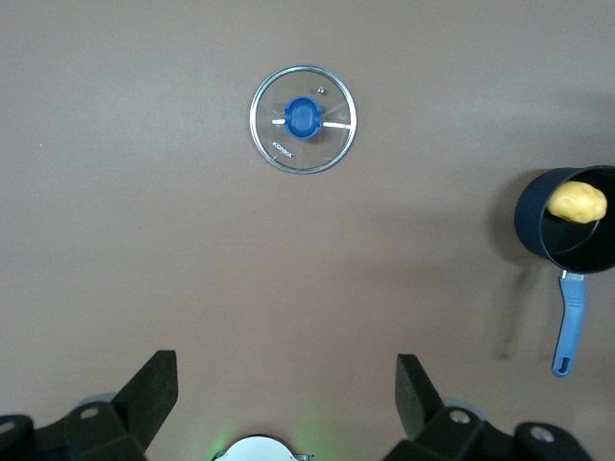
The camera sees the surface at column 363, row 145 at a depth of 61.9 cm.
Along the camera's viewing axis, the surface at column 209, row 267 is 65.4 cm out.
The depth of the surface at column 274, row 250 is 65.0 cm.
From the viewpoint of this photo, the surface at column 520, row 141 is 62.2 cm away.
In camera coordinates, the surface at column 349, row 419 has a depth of 71.9 cm.
